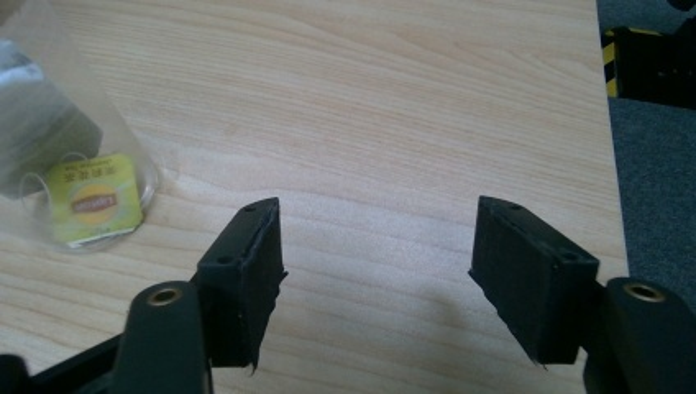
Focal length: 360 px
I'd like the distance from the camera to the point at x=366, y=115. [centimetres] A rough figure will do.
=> Roughly 16 cm
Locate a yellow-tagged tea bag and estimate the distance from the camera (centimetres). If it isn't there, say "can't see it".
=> x=89, y=201, 13 cm
